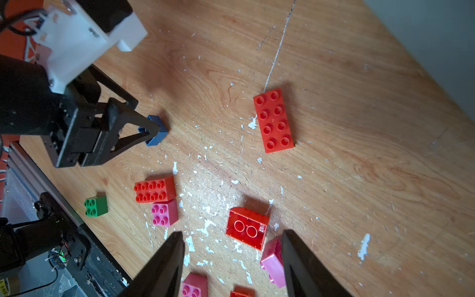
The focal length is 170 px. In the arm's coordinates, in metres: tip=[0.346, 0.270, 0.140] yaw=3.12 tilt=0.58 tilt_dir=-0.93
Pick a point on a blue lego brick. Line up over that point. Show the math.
Blue lego brick: at (164, 132)
Going straight down, the gripper lands at: (270, 185)
Offset right in the picture ≈ -0.162 m
Offset up in the picture ≈ 0.065 m
Picture right, in the arm's axes = (cos(yaw), sin(yaw)) = (cos(3.12), sin(3.12)) = (-1.000, 0.022)
Picture up, in the arm's axes = (-sin(yaw), cos(yaw)) = (-0.022, -1.000)
Move = offset right * picture right + offset up * picture up = -0.162 * (-1.000, 0.022) + 0.065 * (-0.022, -1.000) = (0.161, -0.069) m
Goal = tip + move = (0.346, 0.270) + (0.161, -0.069) = (0.507, 0.201) m
Length of the move = sqrt(0.161^2 + (-0.069)^2) = 0.175 m
Lined up before moving (within 0.02 m)? 0.175 >= 0.02, so no
